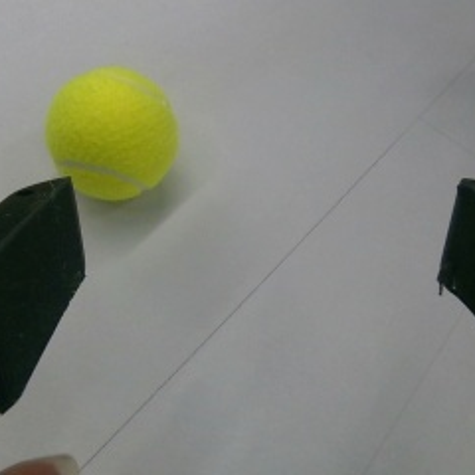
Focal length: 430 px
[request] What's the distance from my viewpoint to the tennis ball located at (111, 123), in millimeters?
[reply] 193 mm
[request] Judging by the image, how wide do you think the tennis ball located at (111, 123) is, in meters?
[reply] 0.06 m
